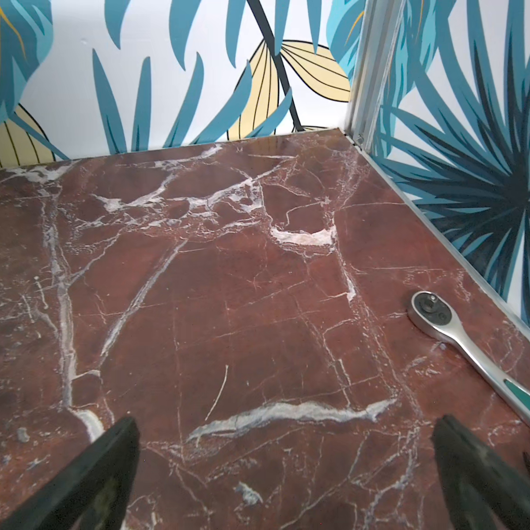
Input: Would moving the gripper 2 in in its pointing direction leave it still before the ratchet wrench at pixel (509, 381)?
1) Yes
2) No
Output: 1)
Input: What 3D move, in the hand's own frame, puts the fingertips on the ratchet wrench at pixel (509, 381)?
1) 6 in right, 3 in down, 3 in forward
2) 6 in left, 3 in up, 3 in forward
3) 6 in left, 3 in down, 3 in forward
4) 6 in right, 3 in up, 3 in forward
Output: 1)
